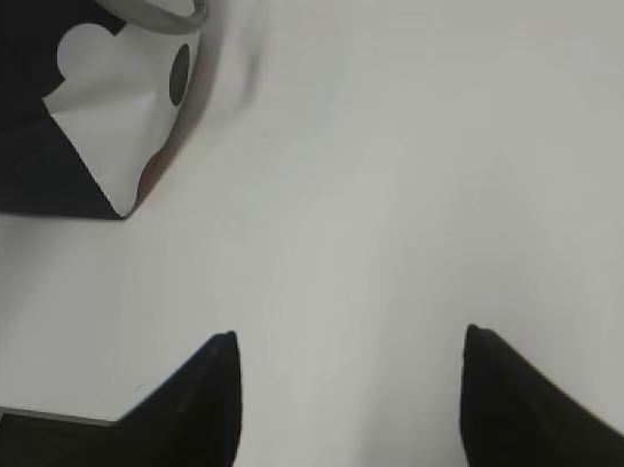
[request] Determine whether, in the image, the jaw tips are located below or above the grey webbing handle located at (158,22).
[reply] The jaw tips appear below the grey webbing handle located at (158,22) in the image.
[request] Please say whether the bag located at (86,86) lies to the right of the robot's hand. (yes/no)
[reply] no
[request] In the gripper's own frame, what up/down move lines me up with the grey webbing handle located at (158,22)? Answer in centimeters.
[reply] It's 5.8 cm up.
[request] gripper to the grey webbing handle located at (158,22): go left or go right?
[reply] Left, judging by the image.
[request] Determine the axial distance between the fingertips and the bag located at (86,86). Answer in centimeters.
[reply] Something like 27.6 cm.
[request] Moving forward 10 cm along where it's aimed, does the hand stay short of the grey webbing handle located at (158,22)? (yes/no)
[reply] yes
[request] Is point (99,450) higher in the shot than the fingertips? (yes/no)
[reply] No.
